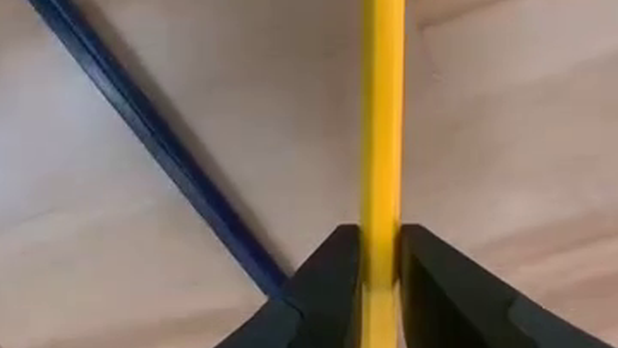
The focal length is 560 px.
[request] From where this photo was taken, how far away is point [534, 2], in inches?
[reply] Roughly 4.2 inches.
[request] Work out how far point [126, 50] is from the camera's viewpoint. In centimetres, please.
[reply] Depth: 12.1 centimetres.
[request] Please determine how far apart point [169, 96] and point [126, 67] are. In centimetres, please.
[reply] 1.1 centimetres or so.
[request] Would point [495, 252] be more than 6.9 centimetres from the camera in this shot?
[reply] Yes.
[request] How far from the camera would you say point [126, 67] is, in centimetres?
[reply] Around 12.3 centimetres.
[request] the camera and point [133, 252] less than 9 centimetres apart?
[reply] No.
